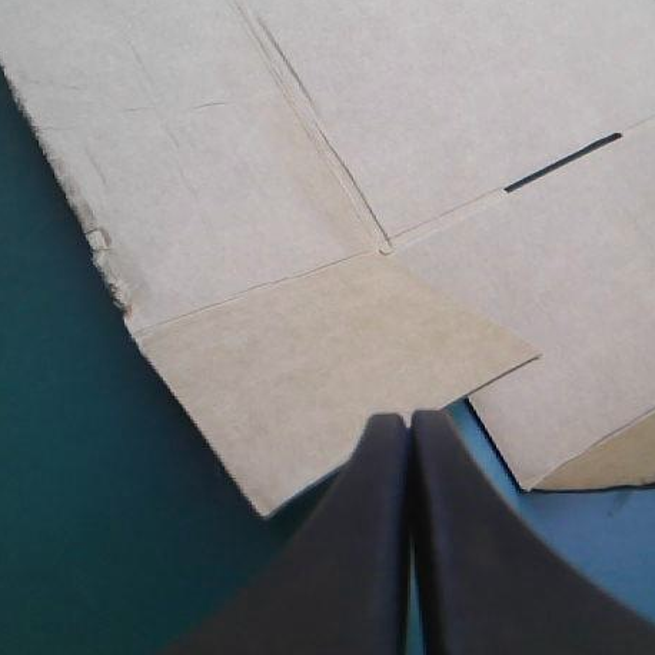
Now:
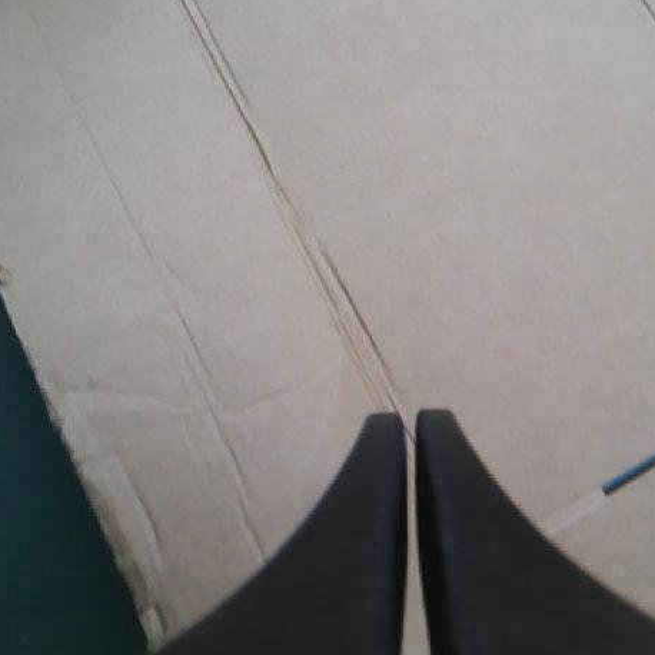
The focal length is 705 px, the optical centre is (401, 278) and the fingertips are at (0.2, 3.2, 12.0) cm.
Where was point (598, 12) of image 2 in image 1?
out of view
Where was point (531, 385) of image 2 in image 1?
[441, 117]
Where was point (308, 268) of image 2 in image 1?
[244, 28]
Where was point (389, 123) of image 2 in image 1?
out of view
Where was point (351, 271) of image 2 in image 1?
[283, 35]
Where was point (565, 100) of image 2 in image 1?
out of view
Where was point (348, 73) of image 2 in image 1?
out of view
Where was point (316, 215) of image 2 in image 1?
out of view
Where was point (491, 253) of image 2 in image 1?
[406, 23]
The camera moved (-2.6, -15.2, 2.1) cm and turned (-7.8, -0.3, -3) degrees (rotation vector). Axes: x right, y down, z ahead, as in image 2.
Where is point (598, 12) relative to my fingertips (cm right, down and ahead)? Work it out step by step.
Same point in image 1: out of view, so can't triangulate
Estimated depth ≈ 30.8 cm
Right of the camera ≈ 8.5 cm
Down from the camera ≈ -11.5 cm
Offset = (right, down, depth) - fingertips = (8.5, -11.5, 30.8) - (0.2, 3.2, 12.0) = (8.3, -14.7, 18.8) cm
Would the fingertips close on that exact spot? no
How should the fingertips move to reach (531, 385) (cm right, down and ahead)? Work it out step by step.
Same point in image 1: (441, 117)
Lens distortion: small
Without the rotation = (441, 117) rotated by (7.8, 0.3, 3) degrees = (458, 15)
Disparity in y = 15 - 385 = -370 px
Pixels from centre = 15 - 278 = -263 px
Depth = (focal length × move down - pixels from centre × move ahead) / disparity = (705 × (-15.2) - (-263) × 2.1) / (-370) = (-10716 - (-552.3)) / (-370) = -10163.7 / (-370) = 27.5 cm
Right of the camera = (x - centre x) × depth / focal length = (531 - 401) × 27.5 / 705 = 5.1 cm
Down from the camera = (y - centre y) × depth / focal length = (385 - 278) × 27.5 / 705 = 4.2 cm
Offset = (right, down, depth) - fingertips = (5.1, 4.2, 27.5) - (0.2, 3.2, 12.0) = (4.9, 1.0, 15.5) cm
Would the fingertips close on that exact spot? no
